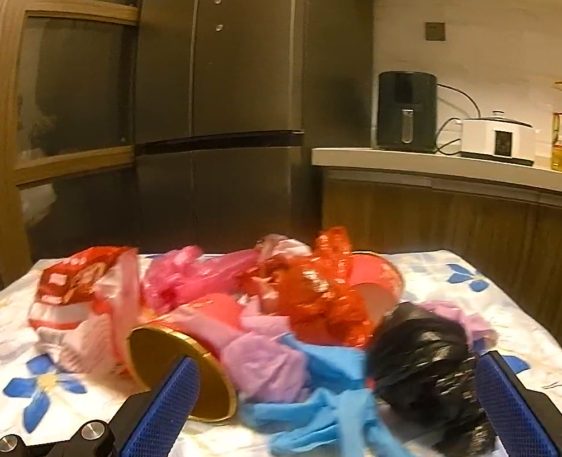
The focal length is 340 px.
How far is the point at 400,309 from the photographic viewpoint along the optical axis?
0.183 m

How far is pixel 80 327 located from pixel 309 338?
18.0cm

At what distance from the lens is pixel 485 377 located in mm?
88

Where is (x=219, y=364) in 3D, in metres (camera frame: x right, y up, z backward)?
(-0.037, -0.076, -0.186)

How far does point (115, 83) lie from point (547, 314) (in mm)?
1708

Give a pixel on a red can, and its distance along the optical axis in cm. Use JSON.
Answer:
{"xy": [158, 353], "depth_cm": 19.4}

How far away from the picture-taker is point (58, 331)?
242 millimetres

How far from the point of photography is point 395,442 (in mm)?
153

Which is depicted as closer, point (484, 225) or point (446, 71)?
point (484, 225)

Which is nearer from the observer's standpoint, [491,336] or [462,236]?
[491,336]

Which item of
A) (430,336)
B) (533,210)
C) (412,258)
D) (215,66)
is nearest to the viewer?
(430,336)

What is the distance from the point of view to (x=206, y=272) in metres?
0.288

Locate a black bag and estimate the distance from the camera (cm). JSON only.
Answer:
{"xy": [425, 374], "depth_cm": 15.9}

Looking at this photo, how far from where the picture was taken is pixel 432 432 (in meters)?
0.170

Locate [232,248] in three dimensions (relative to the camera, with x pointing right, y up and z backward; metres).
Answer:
(-0.150, -0.059, -1.051)

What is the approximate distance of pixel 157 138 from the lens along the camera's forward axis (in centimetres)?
113.8

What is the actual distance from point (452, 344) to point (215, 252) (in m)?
0.978

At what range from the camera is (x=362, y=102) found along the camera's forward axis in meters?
1.273

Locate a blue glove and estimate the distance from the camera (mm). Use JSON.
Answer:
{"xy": [333, 419], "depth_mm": 163}

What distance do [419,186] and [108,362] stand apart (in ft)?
2.704
